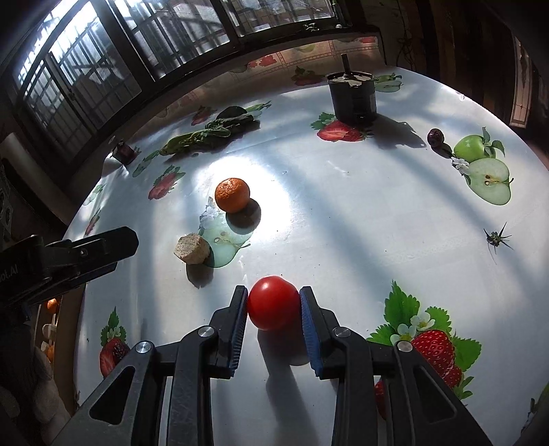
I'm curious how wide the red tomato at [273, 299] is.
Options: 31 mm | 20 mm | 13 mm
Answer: 31 mm
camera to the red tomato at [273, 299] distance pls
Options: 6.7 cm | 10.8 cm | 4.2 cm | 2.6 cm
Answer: 10.8 cm
